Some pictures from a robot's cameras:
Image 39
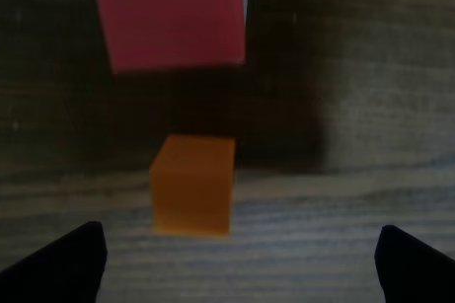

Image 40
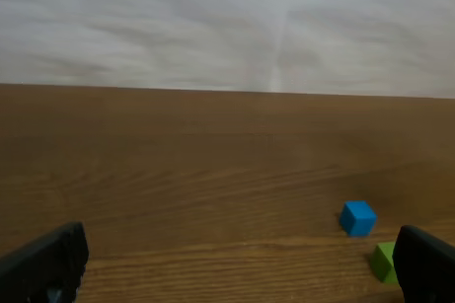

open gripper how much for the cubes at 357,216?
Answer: Roughly 39 millimetres.
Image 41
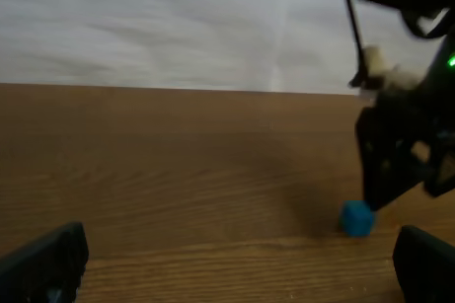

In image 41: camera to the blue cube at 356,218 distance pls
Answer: The blue cube at 356,218 sits about 350 millimetres away.
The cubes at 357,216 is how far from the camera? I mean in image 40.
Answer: Roughly 351 millimetres from the viewpoint.
